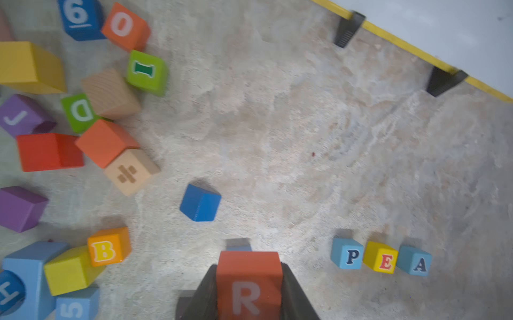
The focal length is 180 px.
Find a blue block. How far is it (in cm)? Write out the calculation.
Location: (200, 202)
Edges: (183, 199), (216, 211)
Size in pixels = sqrt((216 - 183)**2 + (211 - 199)**2) = 35 px
True size ~ 3.7 cm
Distance = focal length * true size / size in pixels = 180 * 3.7 / 35 = 19.0 cm
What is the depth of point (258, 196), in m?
0.208
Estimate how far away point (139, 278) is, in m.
0.196
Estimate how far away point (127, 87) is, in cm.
16.3
